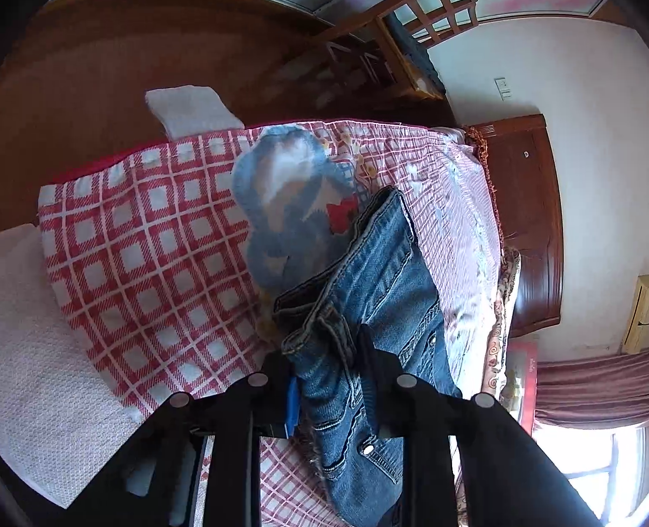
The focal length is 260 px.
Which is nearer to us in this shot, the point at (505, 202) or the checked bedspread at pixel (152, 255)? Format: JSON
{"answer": "checked bedspread at pixel (152, 255)"}
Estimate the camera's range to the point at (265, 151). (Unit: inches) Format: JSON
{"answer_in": 4.2}
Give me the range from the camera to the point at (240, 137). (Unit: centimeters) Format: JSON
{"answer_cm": 9.6}
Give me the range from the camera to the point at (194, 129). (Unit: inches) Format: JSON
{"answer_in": 3.1}
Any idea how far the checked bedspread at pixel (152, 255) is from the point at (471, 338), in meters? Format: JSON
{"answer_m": 0.674}
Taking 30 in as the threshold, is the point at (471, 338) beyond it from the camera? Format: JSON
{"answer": false}
